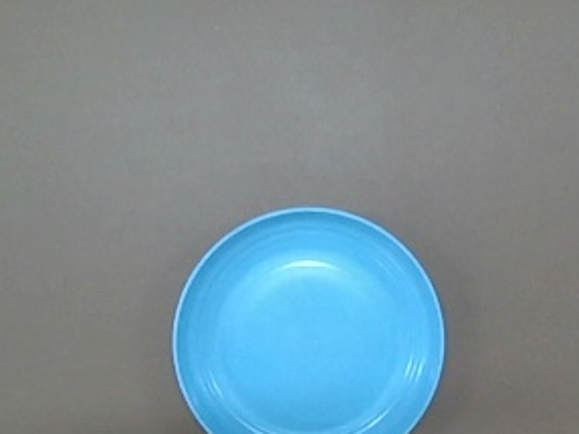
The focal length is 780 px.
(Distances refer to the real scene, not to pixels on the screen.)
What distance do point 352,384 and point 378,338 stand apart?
0.04m

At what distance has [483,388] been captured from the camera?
0.58 meters

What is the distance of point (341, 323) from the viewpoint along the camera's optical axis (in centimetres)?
57.9

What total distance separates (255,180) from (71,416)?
226 millimetres

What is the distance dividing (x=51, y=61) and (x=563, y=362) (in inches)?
17.39

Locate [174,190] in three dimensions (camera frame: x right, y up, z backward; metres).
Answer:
(-0.084, 0.018, -0.587)

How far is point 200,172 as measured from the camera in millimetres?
588

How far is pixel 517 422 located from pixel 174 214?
0.31 m

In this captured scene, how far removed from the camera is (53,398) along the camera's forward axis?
58.3cm

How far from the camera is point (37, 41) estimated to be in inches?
23.20

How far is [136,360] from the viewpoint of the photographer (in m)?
0.58

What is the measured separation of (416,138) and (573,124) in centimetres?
11.8

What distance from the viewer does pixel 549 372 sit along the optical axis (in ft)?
1.92

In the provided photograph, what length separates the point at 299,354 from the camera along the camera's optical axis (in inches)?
22.77

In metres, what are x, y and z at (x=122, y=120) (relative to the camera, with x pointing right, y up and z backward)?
(-0.121, 0.068, -0.588)

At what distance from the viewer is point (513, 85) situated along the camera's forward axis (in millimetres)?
591

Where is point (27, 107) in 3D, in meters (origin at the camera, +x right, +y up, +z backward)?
(-0.189, 0.077, -0.588)

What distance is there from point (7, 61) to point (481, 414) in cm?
43.7
